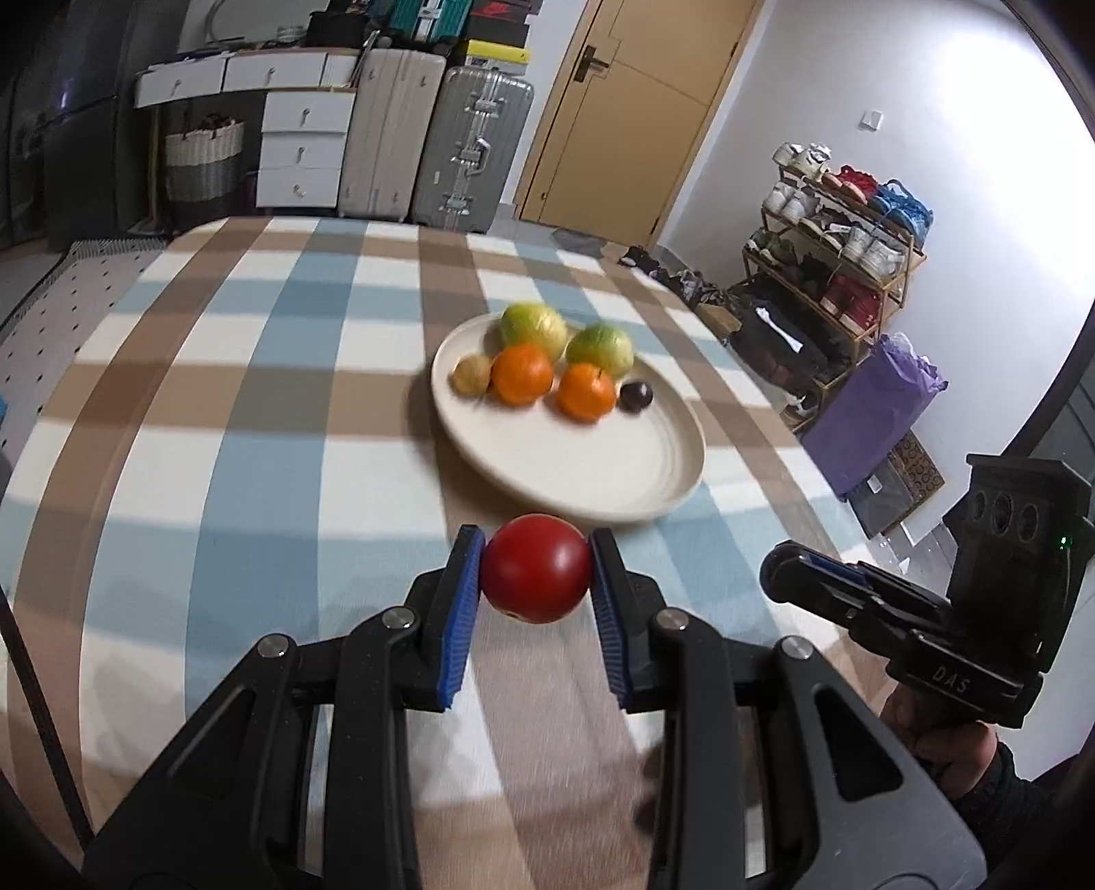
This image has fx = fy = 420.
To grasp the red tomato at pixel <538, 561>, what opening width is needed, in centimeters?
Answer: The red tomato at pixel <538, 561>: about 3.0 cm.
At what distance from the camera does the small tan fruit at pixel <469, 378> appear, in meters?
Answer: The depth is 0.270 m.
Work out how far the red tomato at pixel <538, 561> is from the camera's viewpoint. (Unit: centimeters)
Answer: It's 10.7 cm away.
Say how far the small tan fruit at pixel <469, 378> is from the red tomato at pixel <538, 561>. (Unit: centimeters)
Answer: That's roughly 18.1 cm.
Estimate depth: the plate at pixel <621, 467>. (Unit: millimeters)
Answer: 282 mm.
